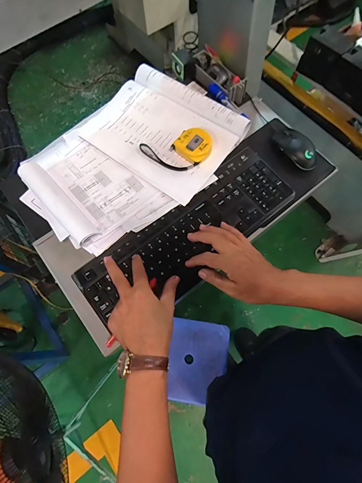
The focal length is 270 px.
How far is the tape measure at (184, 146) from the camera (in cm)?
55.3
